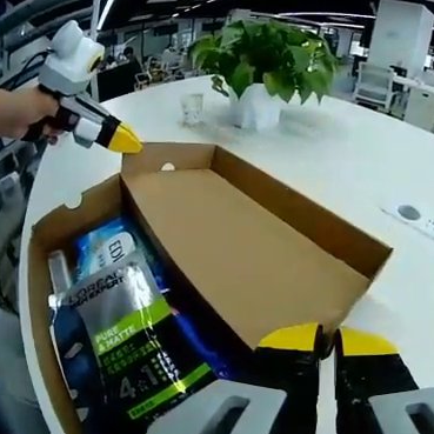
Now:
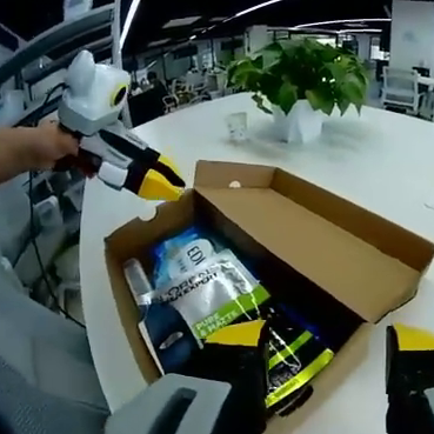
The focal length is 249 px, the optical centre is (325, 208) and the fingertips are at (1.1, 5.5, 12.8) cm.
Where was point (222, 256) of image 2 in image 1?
[133, 258]
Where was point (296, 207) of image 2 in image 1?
[236, 193]
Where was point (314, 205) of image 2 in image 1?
[257, 192]
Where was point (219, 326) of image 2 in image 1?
[116, 342]
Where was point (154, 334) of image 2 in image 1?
[60, 342]
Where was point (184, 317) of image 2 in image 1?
[87, 326]
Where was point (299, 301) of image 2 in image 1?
[203, 321]
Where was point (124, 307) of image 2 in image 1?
[36, 307]
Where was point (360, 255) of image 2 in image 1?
[301, 257]
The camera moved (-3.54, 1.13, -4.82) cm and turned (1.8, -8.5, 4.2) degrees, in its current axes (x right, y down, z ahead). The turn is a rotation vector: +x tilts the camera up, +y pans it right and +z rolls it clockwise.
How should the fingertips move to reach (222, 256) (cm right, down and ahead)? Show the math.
In image 1: (133, 258)
Lens distortion: too large to triangulate
Depth ≈ 24.1 cm
Right of the camera ≈ -10.8 cm
Down from the camera ≈ 5.0 cm
From the fingertips = (right, down, depth) − fingertips = (-10.8, 5.0, 24.1) − (1.1, 5.5, 12.8) = (-11.9, -0.5, 11.3) cm
If I closed now, would that point be between the fingertips? no
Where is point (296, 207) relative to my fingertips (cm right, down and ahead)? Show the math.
In image 1: (236, 193)
Lens distortion: too large to triangulate
Depth ≈ 38.1 cm
Right of the camera = (x − centre x) × depth ÷ focal length = (296 − 325) × 38.1 ÷ 249 = -4.4 cm
Down from the camera = (y − centre y) × depth ÷ focal length = (207 − 208) × 38.1 ÷ 249 = -0.2 cm
From the fingertips = (right, down, depth) − fingertips = (-4.4, -0.2, 38.1) − (1.1, 5.5, 12.8) = (-5.5, -5.7, 25.3) cm
If I closed now, would that point be between the fingertips? no
